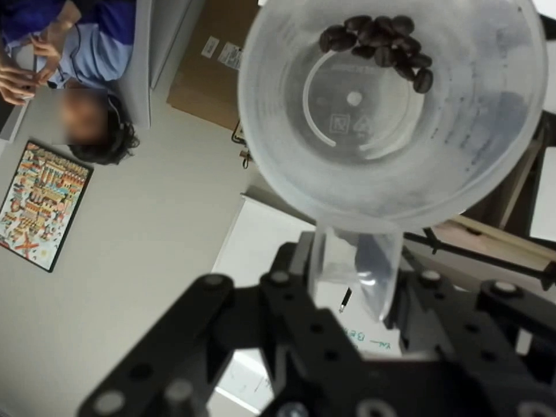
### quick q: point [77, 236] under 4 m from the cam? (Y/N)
Y

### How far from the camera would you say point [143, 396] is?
About 0.08 m

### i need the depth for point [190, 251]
About 2.13 m

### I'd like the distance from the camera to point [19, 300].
About 2.21 m

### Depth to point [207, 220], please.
About 2.14 m

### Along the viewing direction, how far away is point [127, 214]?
About 2.18 m

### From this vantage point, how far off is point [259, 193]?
About 2.13 m

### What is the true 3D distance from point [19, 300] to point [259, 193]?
About 1.40 m

